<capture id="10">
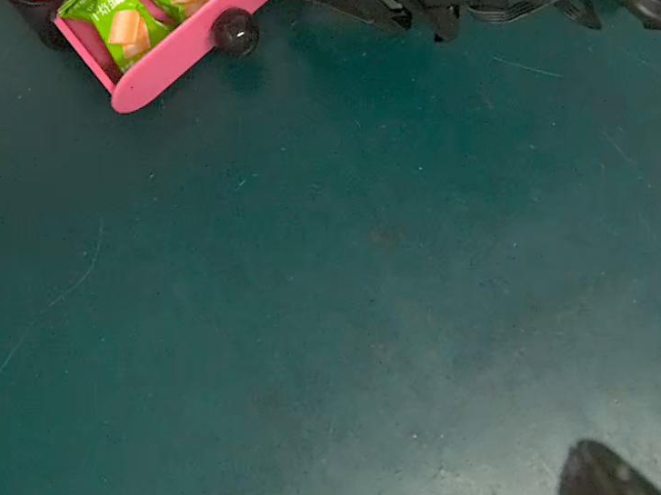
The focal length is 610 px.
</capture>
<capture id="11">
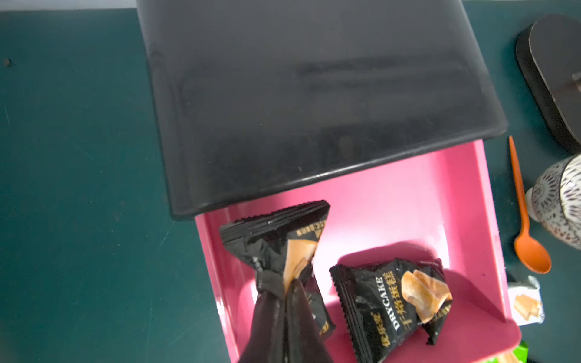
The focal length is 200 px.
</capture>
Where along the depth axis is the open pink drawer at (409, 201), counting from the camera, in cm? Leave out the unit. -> 17.3
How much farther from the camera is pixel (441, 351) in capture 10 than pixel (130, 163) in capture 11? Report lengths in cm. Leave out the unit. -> 12.0
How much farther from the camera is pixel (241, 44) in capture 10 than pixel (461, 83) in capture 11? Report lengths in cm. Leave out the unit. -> 26.9
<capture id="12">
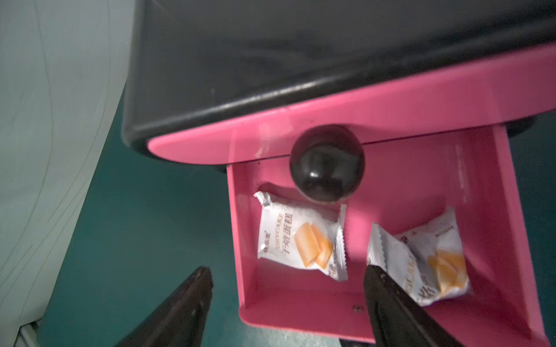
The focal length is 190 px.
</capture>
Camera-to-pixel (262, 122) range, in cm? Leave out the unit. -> 6.8
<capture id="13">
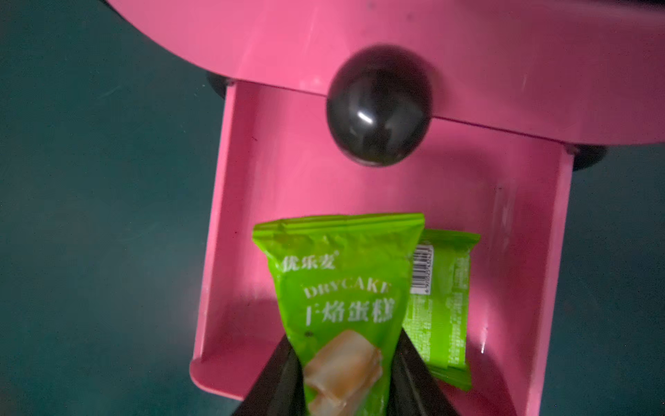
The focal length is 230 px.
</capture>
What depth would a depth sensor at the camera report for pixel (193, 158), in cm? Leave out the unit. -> 18.2
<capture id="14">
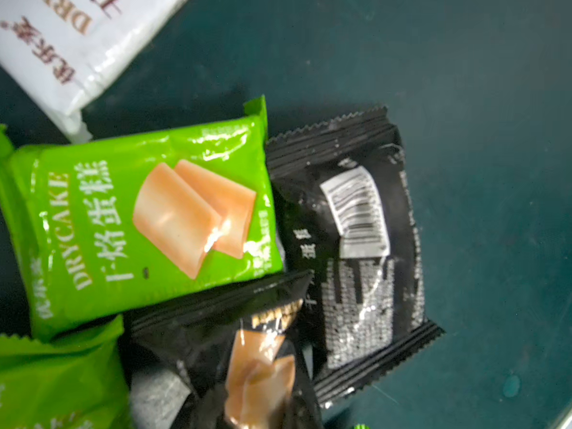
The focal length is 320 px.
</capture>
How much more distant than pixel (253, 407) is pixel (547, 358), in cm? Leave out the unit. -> 10.1
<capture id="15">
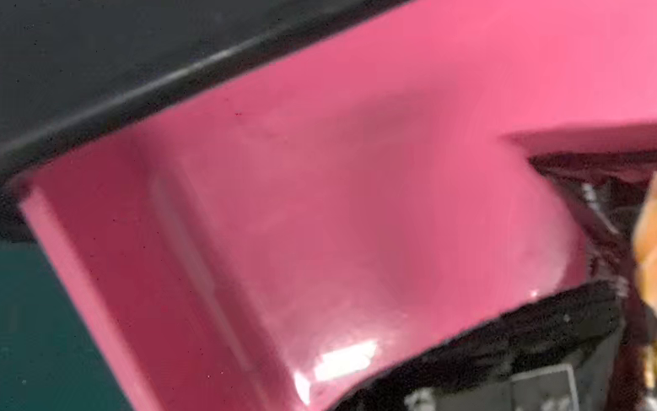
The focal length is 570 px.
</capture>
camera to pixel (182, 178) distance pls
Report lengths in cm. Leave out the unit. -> 15.8
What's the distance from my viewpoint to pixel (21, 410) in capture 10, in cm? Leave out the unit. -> 37.2
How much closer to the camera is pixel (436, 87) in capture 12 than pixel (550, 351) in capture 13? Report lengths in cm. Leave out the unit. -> 9.1
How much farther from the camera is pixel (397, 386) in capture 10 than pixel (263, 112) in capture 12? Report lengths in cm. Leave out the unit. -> 31.7
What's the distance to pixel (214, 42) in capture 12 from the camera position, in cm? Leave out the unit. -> 6.9
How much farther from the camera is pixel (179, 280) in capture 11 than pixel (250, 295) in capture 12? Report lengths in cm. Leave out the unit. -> 9.8
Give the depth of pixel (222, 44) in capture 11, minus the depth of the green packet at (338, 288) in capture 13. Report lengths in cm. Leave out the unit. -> 3.4
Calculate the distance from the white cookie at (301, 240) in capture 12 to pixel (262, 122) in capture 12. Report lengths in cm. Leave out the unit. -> 10.0
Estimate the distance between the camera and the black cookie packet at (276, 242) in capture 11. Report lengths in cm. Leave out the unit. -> 8.7
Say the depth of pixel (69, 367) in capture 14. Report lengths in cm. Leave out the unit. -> 7.0
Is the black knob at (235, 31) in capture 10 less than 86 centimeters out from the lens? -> yes
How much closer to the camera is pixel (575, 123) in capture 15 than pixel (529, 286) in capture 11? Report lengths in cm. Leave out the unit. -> 12.7
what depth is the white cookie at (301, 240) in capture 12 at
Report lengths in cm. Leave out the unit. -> 14.2
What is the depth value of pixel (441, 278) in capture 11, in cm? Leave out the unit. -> 15.0
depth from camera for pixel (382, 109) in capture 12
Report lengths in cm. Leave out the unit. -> 6.5
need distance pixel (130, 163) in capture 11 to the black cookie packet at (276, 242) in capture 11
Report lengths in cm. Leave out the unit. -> 26.8
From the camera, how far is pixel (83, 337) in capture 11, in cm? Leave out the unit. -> 23.5
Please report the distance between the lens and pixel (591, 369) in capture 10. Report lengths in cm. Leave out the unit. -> 38.5
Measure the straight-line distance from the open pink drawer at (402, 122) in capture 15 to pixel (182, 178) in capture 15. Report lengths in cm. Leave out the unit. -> 5.5
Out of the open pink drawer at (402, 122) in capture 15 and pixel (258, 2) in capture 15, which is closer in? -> pixel (258, 2) in capture 15
